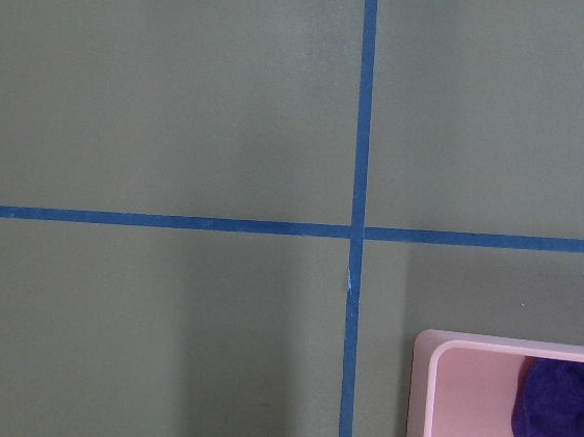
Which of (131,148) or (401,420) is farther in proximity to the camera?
(131,148)

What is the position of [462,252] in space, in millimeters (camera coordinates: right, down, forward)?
(132, 26, 371)

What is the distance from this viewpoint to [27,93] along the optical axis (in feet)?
1.343

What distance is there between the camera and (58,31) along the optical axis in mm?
411

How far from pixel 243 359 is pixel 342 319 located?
0.084m

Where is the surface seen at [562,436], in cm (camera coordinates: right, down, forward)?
(19.1, 15.4, 33.9)

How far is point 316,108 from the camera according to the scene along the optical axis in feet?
1.274

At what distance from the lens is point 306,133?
1.272 ft

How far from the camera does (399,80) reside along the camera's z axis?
1.260 feet

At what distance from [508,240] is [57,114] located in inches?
15.00

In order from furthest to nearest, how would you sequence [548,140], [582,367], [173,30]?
[173,30], [548,140], [582,367]

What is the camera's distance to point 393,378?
369 mm

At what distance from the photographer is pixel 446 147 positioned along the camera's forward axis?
37.8cm

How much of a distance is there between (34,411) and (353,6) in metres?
0.420

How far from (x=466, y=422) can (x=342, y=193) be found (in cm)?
19.7

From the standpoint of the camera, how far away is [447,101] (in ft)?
1.247

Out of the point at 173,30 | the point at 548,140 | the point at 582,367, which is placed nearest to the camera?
the point at 582,367

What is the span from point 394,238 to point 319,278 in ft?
0.219

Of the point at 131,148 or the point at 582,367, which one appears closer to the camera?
the point at 582,367

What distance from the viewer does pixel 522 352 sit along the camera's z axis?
266mm

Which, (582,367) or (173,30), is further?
(173,30)

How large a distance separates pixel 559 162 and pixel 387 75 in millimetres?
149

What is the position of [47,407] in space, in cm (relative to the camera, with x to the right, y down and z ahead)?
(-19.9, 15.4, 38.9)
